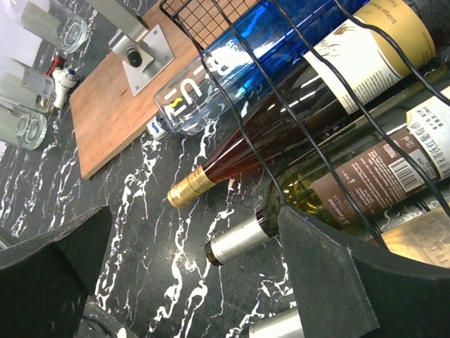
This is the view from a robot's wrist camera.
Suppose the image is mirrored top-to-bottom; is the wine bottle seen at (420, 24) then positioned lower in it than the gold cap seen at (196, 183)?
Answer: yes
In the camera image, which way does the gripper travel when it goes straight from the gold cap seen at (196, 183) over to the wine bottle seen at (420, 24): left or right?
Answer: right
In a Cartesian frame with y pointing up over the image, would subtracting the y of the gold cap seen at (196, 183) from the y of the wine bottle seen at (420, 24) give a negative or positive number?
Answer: positive
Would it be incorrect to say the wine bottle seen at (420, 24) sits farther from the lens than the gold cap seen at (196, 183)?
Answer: yes
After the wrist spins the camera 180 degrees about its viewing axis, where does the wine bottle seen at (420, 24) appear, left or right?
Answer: left
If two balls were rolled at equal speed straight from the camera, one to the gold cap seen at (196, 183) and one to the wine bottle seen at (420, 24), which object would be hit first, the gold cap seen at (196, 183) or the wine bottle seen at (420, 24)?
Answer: the wine bottle
